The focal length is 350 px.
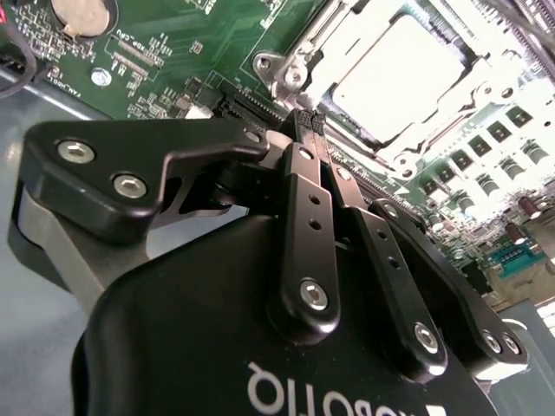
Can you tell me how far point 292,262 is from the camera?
7.5cm

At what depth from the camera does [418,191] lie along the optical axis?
19.4 cm

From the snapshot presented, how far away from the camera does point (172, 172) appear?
3.67 inches

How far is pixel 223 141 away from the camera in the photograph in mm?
107

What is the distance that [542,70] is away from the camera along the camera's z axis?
0.488 feet

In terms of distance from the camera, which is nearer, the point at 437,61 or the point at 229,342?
the point at 229,342

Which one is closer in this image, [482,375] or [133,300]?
[133,300]

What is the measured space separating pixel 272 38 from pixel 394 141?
2.89 inches

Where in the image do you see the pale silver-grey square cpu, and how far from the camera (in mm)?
(408, 74), 142 mm

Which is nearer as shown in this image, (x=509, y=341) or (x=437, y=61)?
(x=509, y=341)

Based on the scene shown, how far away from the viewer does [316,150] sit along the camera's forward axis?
140mm

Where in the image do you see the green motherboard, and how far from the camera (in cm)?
(183,48), 14.0 cm

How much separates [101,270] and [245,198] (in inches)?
2.32

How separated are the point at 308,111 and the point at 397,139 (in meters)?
0.047

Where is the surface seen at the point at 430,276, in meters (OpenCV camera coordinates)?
(0.049, 0.022, 0.108)

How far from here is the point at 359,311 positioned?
0.083 metres

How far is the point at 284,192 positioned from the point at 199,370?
5.7 cm

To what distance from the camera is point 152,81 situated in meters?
0.149

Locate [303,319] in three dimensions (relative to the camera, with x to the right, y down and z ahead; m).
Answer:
(0.005, 0.021, 0.065)
